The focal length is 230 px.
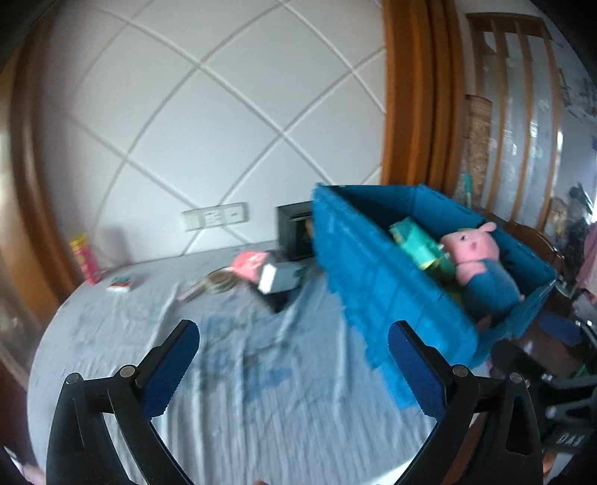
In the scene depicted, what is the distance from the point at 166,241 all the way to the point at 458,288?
942 millimetres

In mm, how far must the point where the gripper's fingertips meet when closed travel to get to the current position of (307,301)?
532

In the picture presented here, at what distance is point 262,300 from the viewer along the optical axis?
2.114ft

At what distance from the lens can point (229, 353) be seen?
49.3 cm

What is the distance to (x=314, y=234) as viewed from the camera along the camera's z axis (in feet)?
2.19

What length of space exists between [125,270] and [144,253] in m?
0.11

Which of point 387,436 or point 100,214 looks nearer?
point 387,436

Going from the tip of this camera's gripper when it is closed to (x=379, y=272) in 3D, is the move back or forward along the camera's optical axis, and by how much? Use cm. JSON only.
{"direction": "forward", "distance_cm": 19.9}

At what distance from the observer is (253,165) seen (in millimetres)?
802

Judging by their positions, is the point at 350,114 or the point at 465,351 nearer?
the point at 465,351

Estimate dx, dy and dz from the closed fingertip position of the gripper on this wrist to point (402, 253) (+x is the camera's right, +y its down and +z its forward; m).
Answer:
(0.150, -0.034, 0.165)

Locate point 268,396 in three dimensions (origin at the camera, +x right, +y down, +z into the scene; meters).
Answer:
(-0.054, 0.291, 0.403)

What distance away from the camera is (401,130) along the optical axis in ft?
2.55

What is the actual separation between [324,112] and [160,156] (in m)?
0.63

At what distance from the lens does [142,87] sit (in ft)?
1.67

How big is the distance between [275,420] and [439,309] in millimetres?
354

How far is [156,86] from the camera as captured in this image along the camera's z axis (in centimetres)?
52.8

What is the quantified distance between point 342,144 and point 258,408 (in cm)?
93.1

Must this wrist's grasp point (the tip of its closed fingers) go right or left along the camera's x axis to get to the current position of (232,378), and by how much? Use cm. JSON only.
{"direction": "left", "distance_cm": 13.4}

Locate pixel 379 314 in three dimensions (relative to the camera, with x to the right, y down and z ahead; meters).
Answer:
(0.135, 0.097, 0.342)

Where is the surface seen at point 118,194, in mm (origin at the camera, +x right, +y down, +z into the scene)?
(-668, -224, 667)

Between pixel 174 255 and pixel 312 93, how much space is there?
847mm

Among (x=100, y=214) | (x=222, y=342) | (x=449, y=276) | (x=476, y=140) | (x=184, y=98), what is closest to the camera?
(x=449, y=276)

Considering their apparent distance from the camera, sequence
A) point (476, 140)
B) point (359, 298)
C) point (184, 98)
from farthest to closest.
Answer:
point (476, 140) > point (184, 98) > point (359, 298)

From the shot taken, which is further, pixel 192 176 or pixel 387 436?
pixel 192 176

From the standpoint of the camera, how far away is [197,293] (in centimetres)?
66.9

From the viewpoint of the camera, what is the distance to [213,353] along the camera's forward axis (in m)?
0.49
